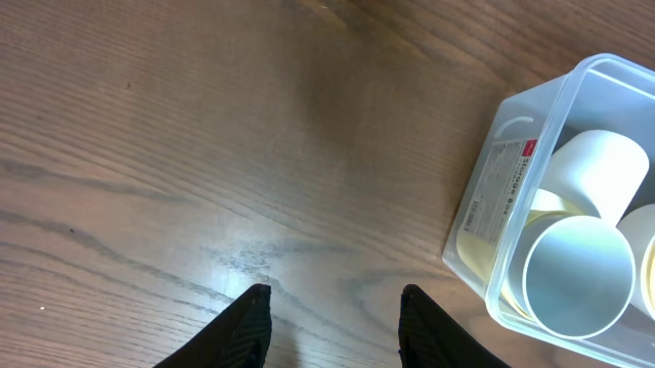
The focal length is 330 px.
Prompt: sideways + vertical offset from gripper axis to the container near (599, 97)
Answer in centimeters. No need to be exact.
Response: right 19 centimeters and up 3 centimeters

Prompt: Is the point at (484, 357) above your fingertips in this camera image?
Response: no

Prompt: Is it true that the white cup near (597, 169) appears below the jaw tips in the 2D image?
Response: no

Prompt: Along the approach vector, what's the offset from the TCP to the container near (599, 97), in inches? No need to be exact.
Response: 7 inches

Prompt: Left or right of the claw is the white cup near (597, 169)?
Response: right

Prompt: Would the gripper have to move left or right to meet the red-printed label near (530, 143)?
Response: right

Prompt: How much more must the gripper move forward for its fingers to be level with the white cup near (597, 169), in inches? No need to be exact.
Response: 6 inches

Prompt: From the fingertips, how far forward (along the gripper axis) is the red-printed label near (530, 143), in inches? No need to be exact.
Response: 5 inches

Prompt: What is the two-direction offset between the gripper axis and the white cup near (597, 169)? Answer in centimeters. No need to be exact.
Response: right 19 centimeters and down 2 centimeters

